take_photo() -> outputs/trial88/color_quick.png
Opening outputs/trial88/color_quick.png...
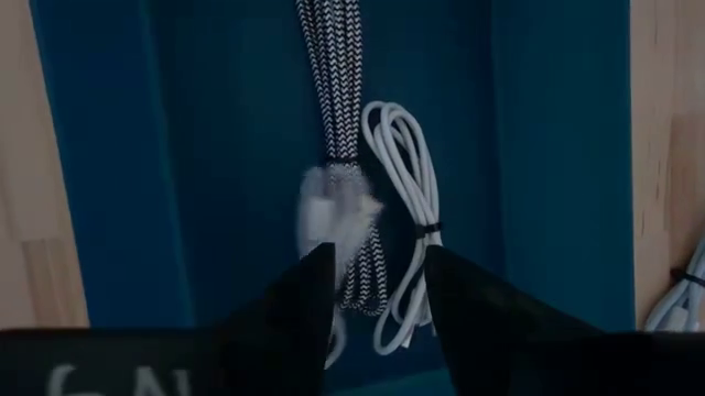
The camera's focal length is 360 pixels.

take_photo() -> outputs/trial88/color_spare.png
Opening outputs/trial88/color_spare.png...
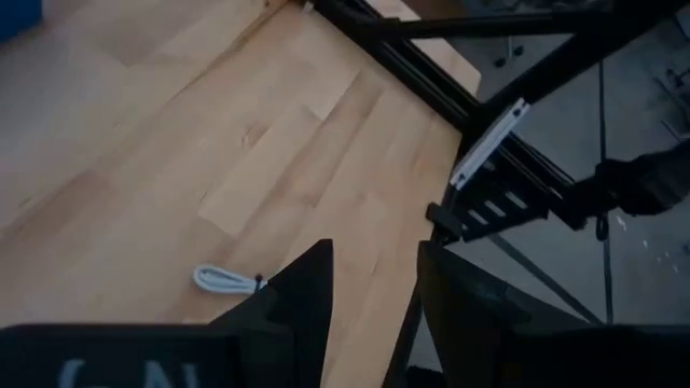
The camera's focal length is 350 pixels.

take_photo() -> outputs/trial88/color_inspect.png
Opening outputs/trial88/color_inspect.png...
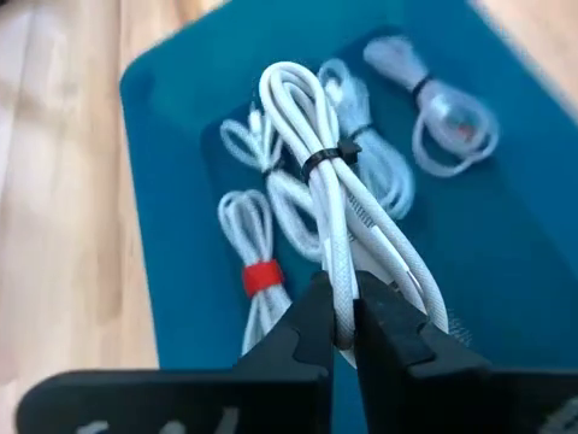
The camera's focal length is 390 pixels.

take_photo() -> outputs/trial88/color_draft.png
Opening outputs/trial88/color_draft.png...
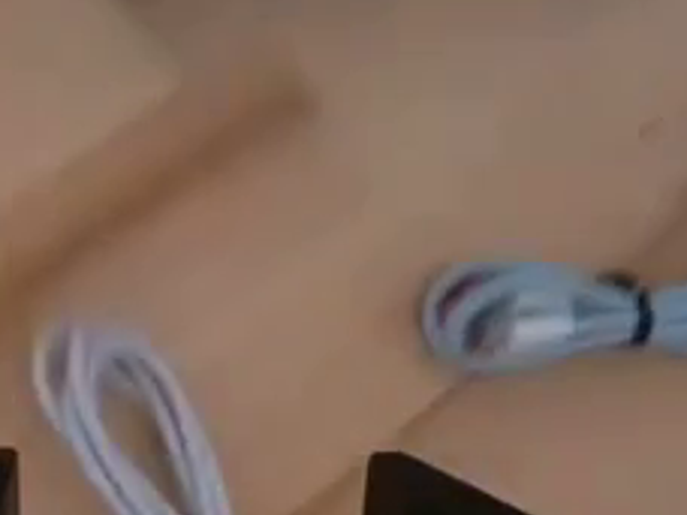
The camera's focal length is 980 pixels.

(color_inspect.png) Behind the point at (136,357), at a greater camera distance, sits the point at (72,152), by 105 mm.
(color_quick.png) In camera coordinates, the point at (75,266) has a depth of 152 mm.
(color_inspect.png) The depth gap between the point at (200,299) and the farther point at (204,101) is 61 mm.
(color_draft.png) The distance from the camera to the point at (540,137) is 265 mm.
